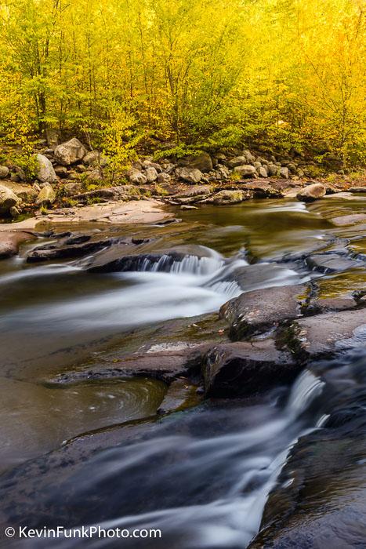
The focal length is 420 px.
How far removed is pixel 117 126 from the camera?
14.1 metres

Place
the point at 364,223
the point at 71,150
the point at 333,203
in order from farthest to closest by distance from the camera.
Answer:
the point at 71,150, the point at 333,203, the point at 364,223

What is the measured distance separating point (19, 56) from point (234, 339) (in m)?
15.4

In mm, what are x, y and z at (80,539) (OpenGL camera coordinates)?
(-488, -1257, -2002)

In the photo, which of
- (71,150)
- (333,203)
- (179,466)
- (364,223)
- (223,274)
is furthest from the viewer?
(71,150)

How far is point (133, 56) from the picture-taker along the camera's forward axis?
1678 cm

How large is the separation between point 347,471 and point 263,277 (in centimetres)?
383

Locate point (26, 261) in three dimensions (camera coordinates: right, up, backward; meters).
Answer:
(-3.03, 0.25, -8.15)

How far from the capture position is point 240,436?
2686mm

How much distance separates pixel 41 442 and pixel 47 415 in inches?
12.6

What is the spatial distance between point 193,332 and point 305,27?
21.2 meters

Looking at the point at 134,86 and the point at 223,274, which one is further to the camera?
the point at 134,86

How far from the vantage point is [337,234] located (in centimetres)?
774

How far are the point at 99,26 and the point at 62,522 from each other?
1726cm

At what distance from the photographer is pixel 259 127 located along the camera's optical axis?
18.0 metres

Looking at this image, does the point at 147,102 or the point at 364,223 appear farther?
the point at 147,102

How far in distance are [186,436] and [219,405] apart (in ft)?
1.24

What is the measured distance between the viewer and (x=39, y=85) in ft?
49.4

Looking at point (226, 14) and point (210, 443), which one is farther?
point (226, 14)

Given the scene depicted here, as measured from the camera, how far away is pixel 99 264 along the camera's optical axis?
24.2ft

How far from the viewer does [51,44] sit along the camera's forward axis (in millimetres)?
15383

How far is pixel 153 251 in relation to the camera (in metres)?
7.59

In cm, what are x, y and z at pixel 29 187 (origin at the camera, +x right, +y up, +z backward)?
(-497, 283, -1364)
